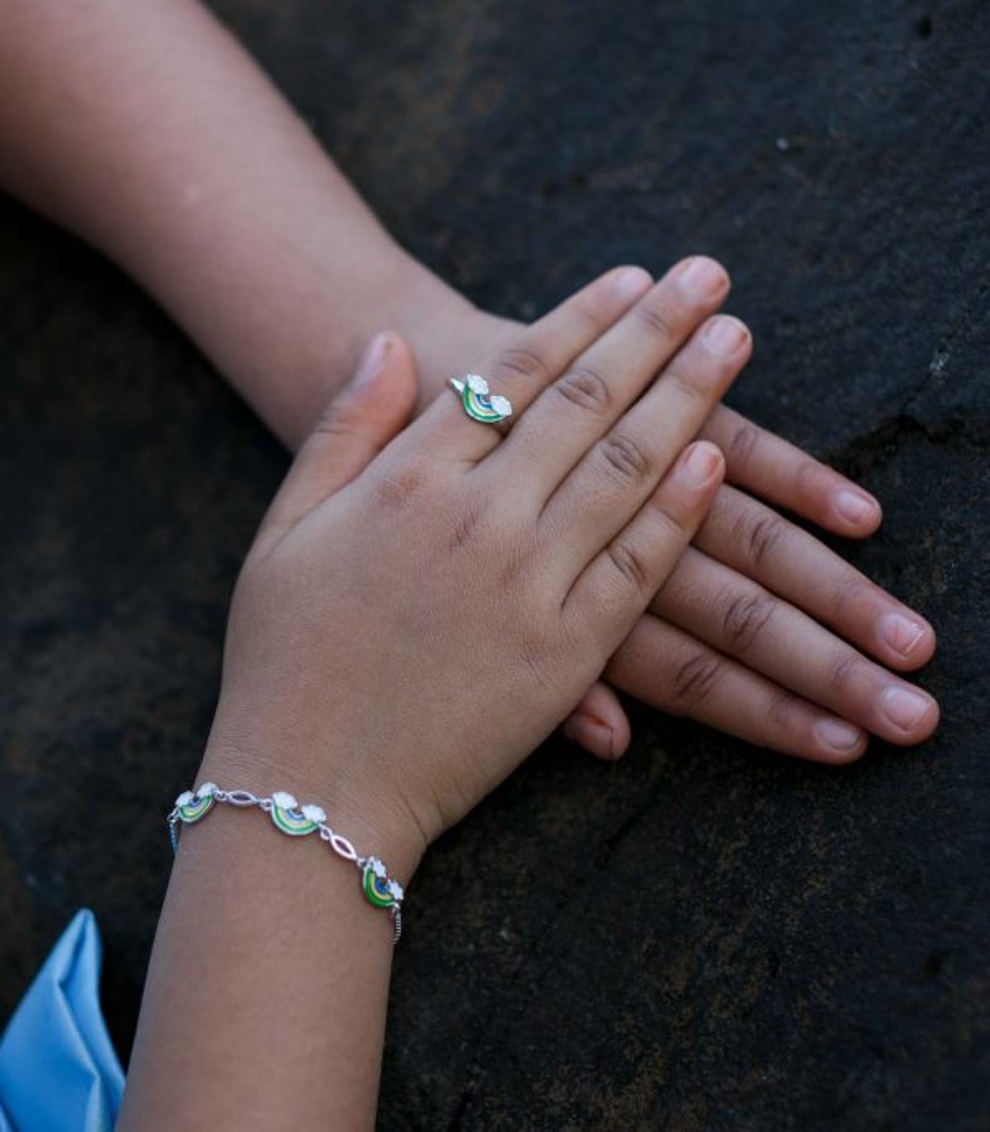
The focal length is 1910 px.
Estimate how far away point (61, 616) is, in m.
0.501
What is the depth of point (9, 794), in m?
0.481
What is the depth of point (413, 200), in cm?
51.7
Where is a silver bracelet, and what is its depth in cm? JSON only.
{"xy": [294, 827], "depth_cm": 39.2}
